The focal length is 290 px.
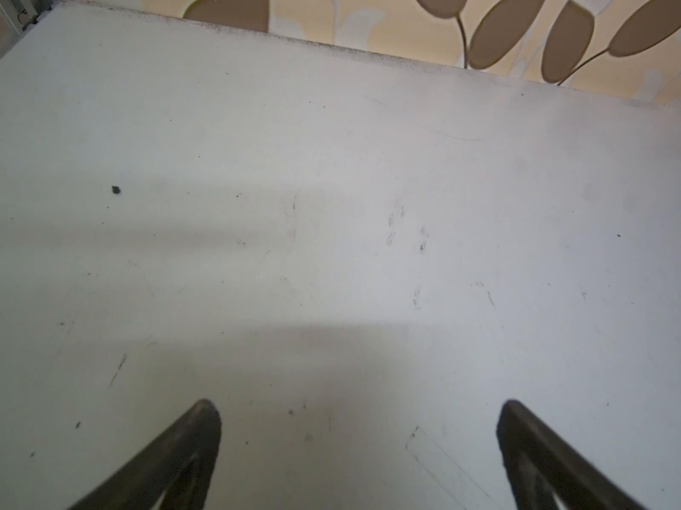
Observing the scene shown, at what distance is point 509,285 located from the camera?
0.648 ft

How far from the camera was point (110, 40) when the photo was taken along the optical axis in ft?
0.918

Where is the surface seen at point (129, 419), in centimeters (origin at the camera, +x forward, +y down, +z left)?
(13.3, 6.8, 9.2)

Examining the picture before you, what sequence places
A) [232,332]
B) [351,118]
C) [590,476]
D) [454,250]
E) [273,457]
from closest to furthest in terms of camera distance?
[590,476]
[273,457]
[232,332]
[454,250]
[351,118]

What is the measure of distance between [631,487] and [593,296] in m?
0.112

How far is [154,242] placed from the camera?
0.178 meters

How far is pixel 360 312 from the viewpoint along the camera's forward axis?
172 millimetres

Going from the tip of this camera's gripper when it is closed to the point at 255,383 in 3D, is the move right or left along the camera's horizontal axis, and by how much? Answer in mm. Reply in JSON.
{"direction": "left", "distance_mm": 48}

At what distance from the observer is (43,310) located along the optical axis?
15.1 centimetres

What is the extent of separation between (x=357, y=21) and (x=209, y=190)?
0.299 meters

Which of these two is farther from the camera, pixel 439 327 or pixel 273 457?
pixel 439 327

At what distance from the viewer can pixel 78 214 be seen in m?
0.181

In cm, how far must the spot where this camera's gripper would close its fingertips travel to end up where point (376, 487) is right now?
6.2

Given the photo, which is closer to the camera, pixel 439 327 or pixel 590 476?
pixel 590 476

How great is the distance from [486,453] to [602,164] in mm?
334

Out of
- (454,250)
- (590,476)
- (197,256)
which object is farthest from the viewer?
(454,250)

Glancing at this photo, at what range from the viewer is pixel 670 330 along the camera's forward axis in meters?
0.196

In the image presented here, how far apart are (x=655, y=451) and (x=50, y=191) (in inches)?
15.22

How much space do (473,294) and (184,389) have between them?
17.5cm

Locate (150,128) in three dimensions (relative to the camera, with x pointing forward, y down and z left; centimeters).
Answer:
(22.7, -9.0, 14.3)

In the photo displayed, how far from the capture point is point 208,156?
221mm

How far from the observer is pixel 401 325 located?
17.1 cm

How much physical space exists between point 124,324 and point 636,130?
589mm

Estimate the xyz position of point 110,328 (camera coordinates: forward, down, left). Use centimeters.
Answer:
(15.1, 3.4, 11.4)

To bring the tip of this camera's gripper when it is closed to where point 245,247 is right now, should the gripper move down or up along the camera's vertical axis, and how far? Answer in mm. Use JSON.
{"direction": "up", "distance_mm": 55}

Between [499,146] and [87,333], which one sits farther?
[499,146]

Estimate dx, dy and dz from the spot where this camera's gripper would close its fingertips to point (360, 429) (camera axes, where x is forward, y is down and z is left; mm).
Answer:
(46, 30, -4)
